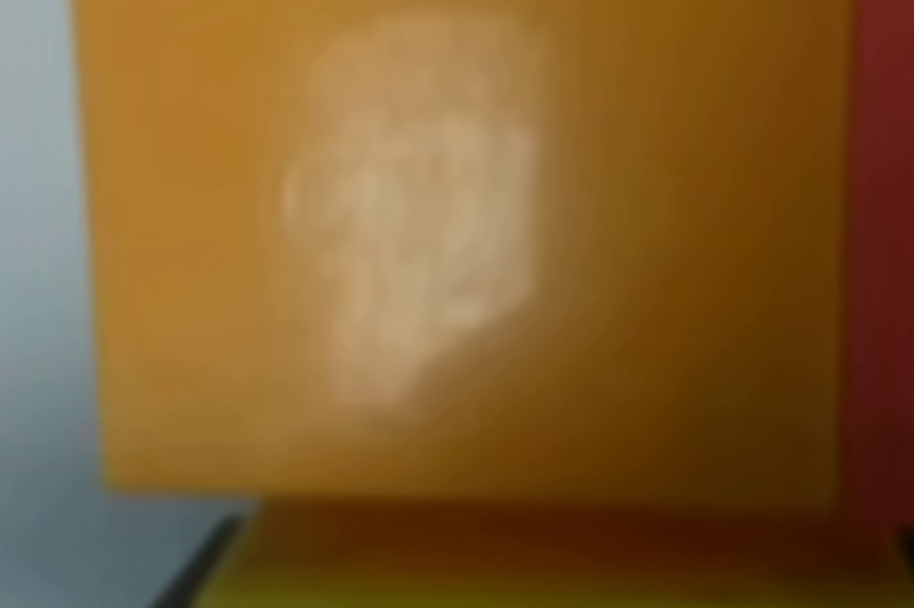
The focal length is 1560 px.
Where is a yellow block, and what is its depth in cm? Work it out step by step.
Position in the image: (463, 24)
Endpoints: (86, 116), (843, 116)
Span in pixels = 843 - 86 = 757 px
Actual span ≈ 4.7 cm
Depth = focal length · actual span / span in pixels = 1560 · 4.7 / 757 = 9.7 cm
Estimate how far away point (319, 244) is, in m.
0.100
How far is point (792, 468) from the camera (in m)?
0.101
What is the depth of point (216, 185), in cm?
9.9
